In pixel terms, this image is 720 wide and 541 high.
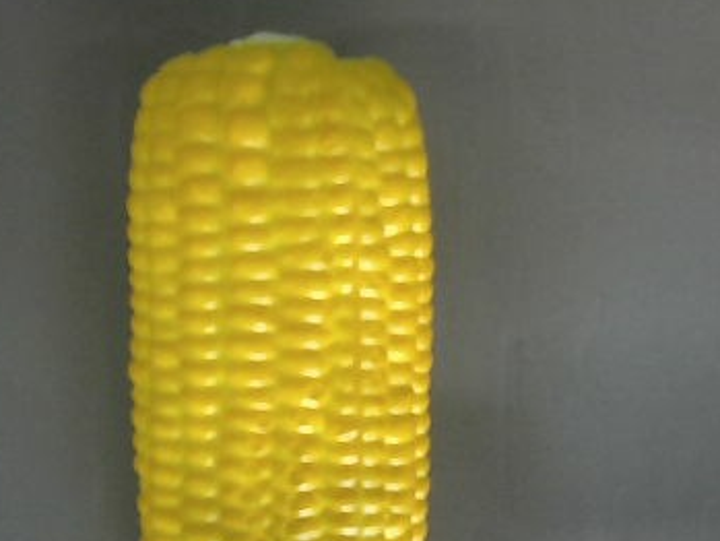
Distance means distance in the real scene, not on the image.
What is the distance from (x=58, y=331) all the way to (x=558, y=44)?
11.3 centimetres

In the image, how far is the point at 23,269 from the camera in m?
0.183

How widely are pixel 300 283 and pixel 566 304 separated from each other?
0.071 meters

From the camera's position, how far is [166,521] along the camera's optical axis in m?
0.151

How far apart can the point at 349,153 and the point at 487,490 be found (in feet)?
0.271

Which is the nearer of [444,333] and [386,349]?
[386,349]

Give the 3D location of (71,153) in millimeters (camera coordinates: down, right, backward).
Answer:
(-23, -56, -183)

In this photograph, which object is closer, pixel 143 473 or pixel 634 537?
pixel 143 473

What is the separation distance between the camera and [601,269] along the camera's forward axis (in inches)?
7.63

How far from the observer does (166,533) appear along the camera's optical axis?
0.150 metres

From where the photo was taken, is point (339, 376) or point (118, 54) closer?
point (339, 376)

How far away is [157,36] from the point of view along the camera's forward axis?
0.185 m

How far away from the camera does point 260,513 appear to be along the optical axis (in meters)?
0.143

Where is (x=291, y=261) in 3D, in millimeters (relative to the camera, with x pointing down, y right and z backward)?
(-1, -10, -143)

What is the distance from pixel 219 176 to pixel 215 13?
5.6 centimetres

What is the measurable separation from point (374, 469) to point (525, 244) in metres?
0.065

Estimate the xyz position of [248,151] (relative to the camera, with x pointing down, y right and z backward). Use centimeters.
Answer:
(-1.8, -1.7, -14.3)

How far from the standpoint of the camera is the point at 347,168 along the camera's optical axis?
5.71 inches

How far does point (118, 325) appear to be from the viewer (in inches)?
7.28

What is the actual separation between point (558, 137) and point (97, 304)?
0.317ft

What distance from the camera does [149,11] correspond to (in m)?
0.184
